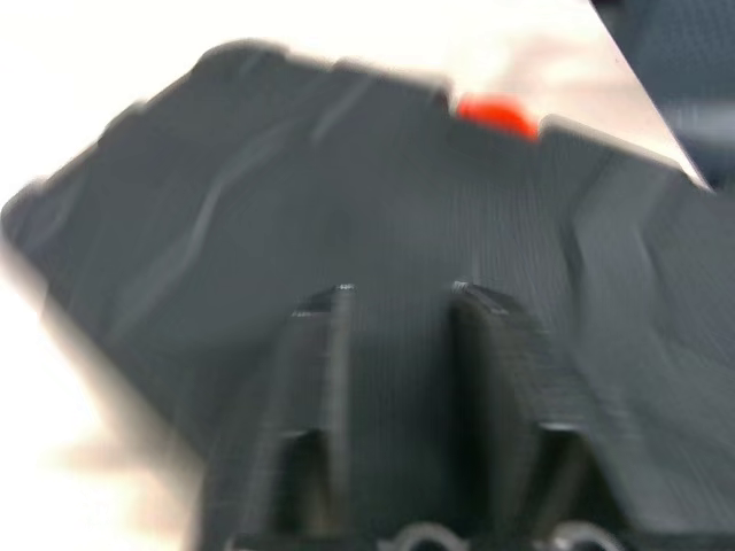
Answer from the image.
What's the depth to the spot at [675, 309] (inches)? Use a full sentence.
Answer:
The depth of the spot at [675, 309] is 4.0 in.
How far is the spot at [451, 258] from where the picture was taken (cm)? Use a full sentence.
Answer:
Seen from the camera, the spot at [451, 258] lies at a depth of 11.0 cm.
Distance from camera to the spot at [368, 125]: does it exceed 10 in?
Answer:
No
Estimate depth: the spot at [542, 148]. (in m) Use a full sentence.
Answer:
The spot at [542, 148] sits 0.138 m from the camera.
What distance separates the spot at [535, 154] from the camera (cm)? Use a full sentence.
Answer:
The camera sees the spot at [535, 154] at a depth of 13.6 cm.
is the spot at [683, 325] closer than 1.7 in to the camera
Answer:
No
